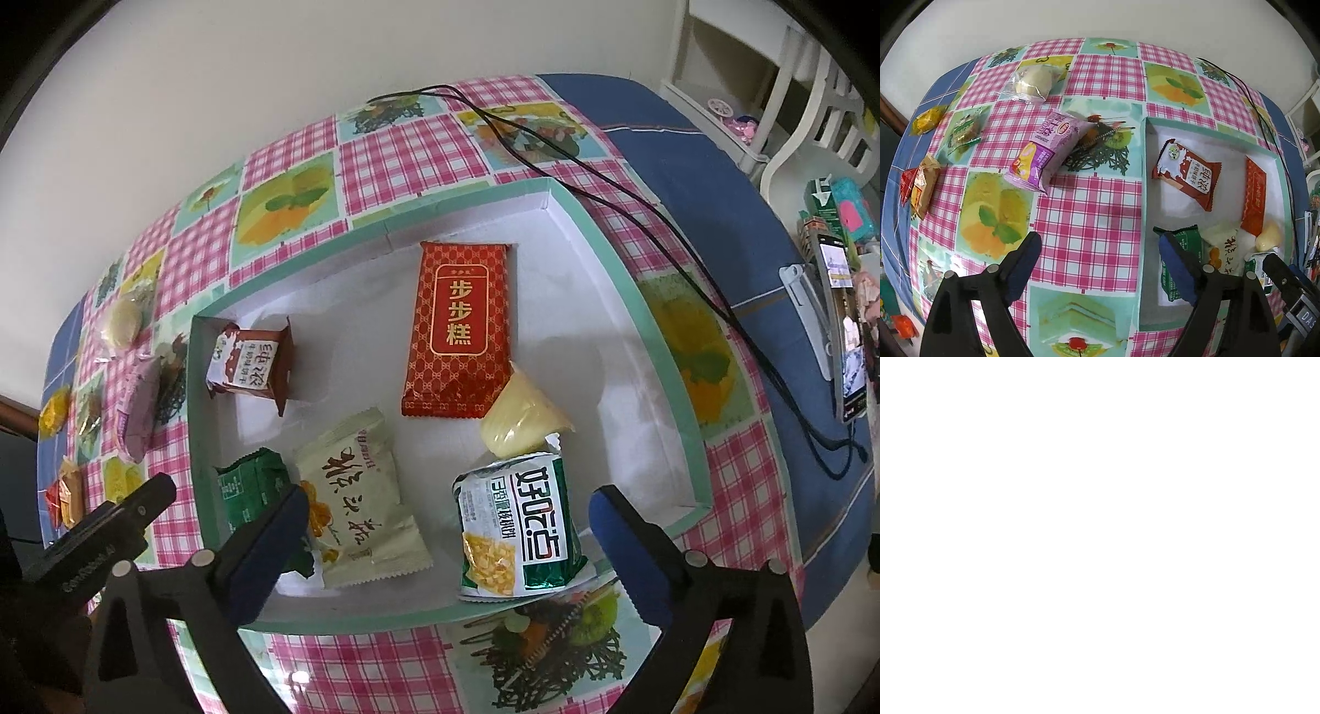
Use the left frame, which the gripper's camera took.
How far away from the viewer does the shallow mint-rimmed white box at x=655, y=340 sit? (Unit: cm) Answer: approximately 16.0 centimeters
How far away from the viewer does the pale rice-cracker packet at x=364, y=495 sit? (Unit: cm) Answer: approximately 16.4 centimeters
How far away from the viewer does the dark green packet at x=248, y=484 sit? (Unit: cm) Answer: approximately 16.7 centimeters
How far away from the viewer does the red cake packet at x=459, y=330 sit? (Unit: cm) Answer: approximately 19.0 centimeters
